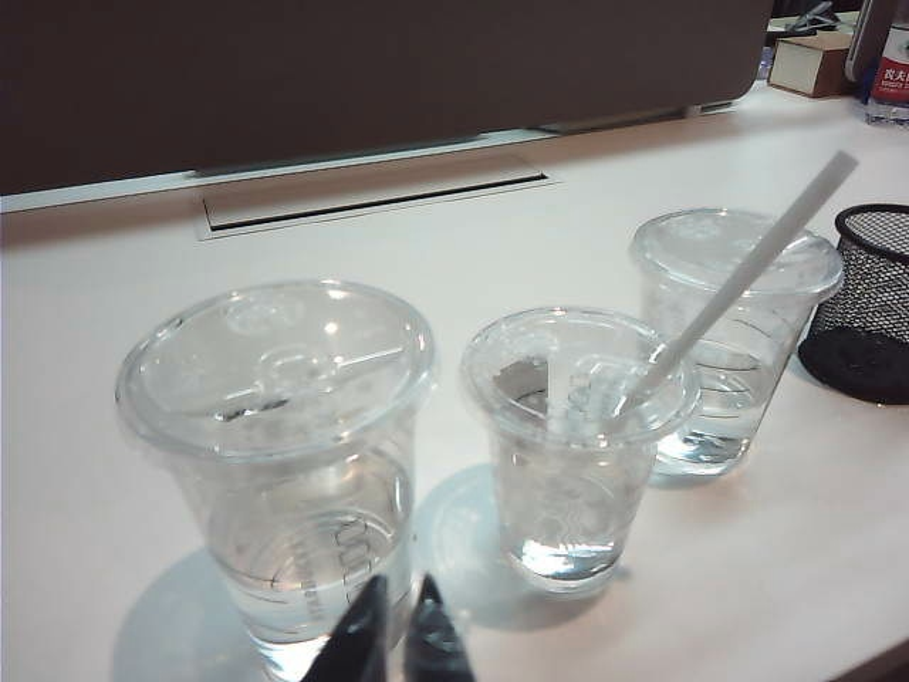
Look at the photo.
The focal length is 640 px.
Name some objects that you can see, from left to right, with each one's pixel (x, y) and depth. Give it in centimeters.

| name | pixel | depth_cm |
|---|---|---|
| clear plastic cup | [281, 415] | 17.6 |
| clear plastic cup | [547, 387] | 25.6 |
| clear plastic cup | [683, 257] | 30.9 |
| white straw | [777, 243] | 20.8 |
| brown cardboard box | [813, 66] | 104.0 |
| black mesh pen holder | [857, 341] | 40.7 |

